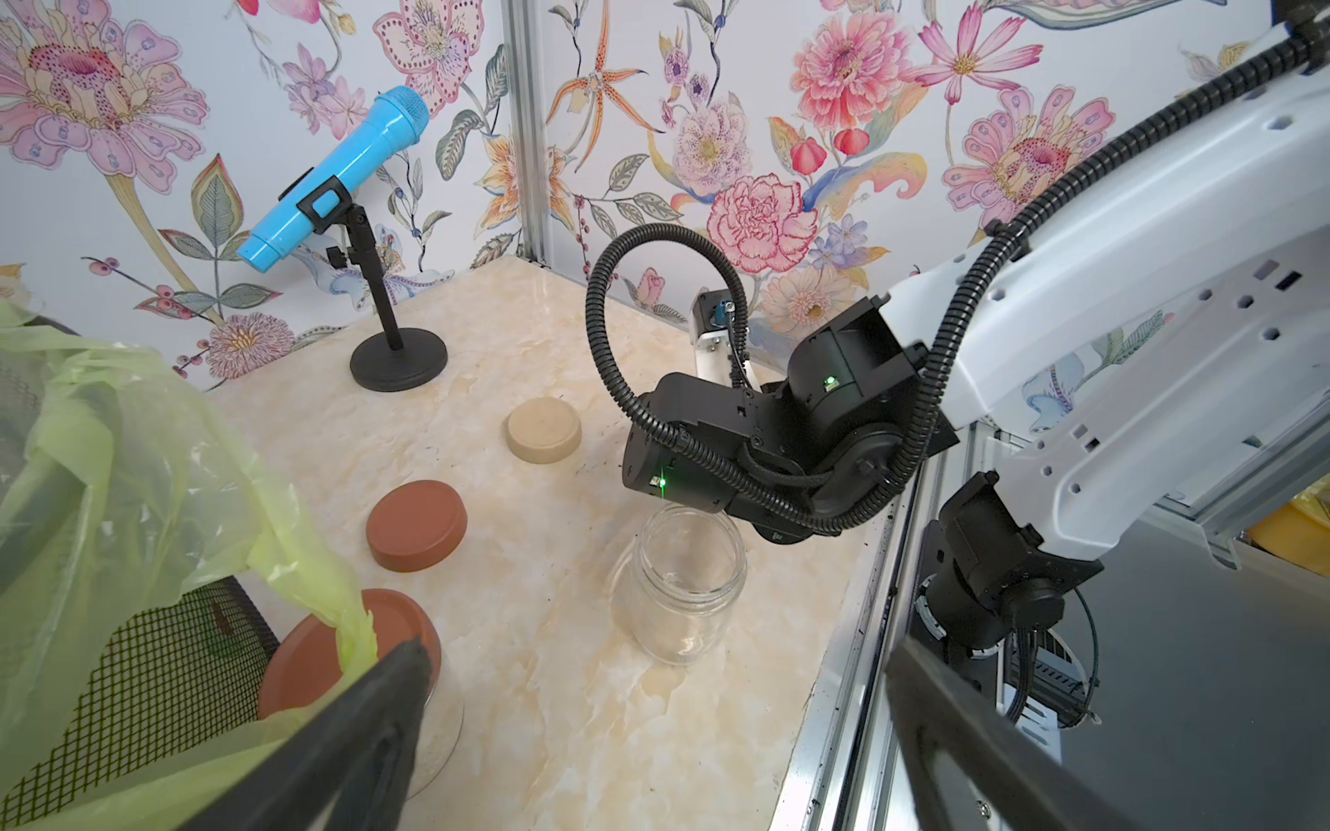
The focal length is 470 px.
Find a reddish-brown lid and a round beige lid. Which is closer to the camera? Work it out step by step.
Reddish-brown lid: at (418, 517), depth ≈ 42.7 cm
Round beige lid: at (542, 428), depth ≈ 52.5 cm
Compare the depths: 42.7 < 52.5
Closer to the camera: reddish-brown lid
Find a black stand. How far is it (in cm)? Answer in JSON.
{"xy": [399, 359], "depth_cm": 58.7}
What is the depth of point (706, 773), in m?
0.329
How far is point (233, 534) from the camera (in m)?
0.184
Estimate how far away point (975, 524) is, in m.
0.351
